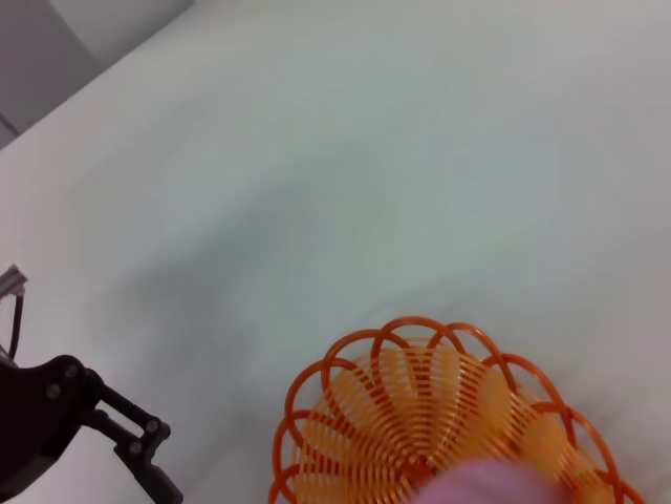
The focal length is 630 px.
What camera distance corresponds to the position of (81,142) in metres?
0.58

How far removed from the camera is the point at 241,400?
1.151ft

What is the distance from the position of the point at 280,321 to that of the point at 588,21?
0.27 metres

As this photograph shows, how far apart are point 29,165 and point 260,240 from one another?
30.7cm

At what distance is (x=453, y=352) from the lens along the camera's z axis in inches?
10.93

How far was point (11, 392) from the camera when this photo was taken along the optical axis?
0.814ft

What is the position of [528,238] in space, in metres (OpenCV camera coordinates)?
(0.098, -0.008, 0.336)

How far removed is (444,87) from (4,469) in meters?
0.33

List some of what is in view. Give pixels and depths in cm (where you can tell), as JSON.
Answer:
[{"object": "peach", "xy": [493, 485]}, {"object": "basket", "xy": [346, 420], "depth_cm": 29.5}]

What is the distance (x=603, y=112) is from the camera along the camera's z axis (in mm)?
363

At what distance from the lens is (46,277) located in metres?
0.49

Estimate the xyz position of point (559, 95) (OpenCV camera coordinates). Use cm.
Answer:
(13.0, -9.5, 38.4)

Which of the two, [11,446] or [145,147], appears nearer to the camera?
[11,446]

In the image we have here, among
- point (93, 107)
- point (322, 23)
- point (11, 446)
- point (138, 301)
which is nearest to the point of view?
point (11, 446)

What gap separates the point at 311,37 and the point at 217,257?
21.8 centimetres

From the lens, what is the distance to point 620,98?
0.36m

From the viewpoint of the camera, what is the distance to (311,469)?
0.28 meters

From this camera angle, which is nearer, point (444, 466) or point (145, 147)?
point (444, 466)
